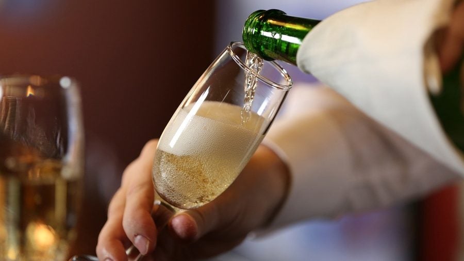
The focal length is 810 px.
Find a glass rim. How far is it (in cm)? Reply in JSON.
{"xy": [260, 76], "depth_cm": 58.0}
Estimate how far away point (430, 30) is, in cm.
46.3
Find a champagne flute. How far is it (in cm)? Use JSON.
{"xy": [217, 127], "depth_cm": 57.6}
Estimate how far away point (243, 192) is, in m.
0.674
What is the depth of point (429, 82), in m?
0.468
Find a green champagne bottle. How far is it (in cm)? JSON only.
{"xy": [275, 34], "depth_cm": 57.0}
